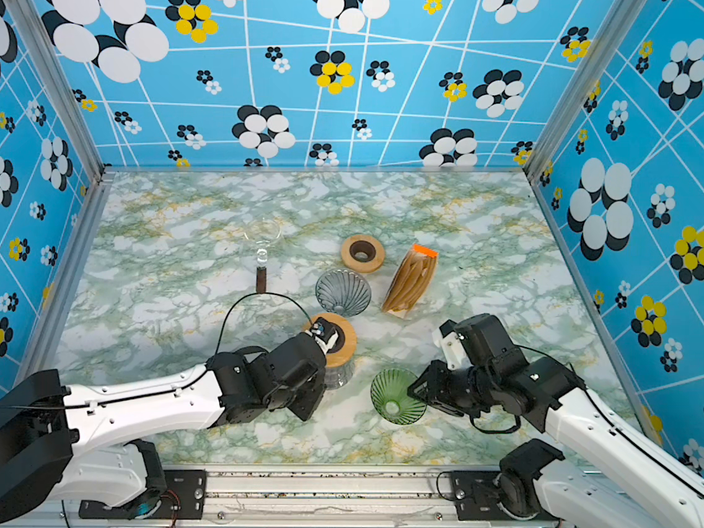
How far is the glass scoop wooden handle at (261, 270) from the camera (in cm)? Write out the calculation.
True size ~ 10.0 cm
Endpoints: (261, 247), (261, 293)
Apparent size = 293 - 247 = 46 px
Focal length ~ 460 px
Depth = focal length * true size / apparent size = 460 * 10.0 / 46 = 100.0 cm
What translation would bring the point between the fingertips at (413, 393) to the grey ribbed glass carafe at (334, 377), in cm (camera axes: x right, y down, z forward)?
-13.6, -1.8, 3.1
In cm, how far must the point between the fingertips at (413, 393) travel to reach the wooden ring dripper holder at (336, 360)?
15.2
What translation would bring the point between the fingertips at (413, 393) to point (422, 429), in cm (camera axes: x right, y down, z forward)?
2.1, 7.0, 1.6
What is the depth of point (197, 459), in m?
0.79
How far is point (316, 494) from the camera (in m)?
0.77
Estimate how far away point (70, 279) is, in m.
1.04
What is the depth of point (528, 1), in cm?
90.8
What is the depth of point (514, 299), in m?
0.99
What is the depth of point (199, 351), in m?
0.92
